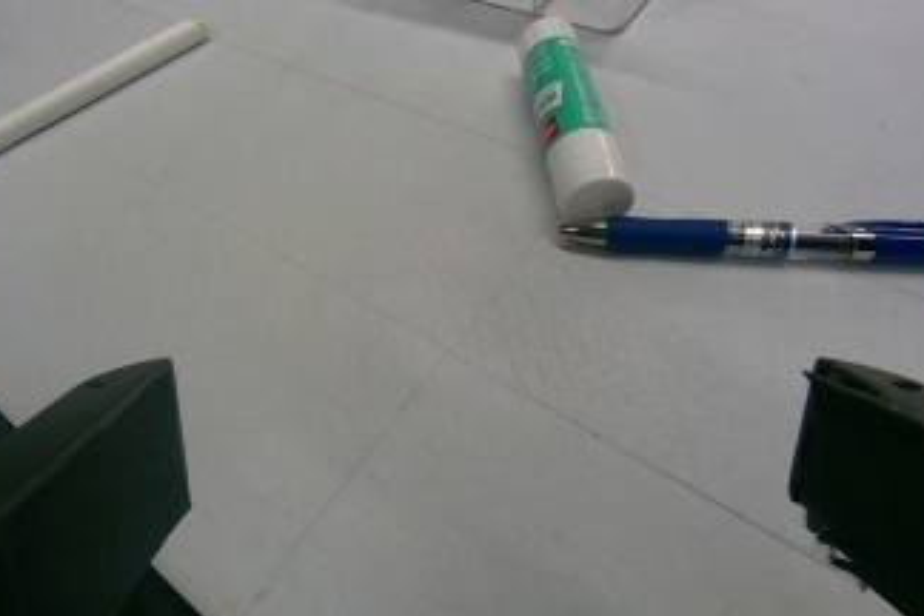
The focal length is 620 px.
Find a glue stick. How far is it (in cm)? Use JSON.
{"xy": [588, 175], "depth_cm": 20.9}
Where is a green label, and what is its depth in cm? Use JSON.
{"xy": [566, 106], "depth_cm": 22.5}
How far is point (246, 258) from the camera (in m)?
0.25
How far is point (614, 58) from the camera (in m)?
0.27
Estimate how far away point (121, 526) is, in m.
0.07
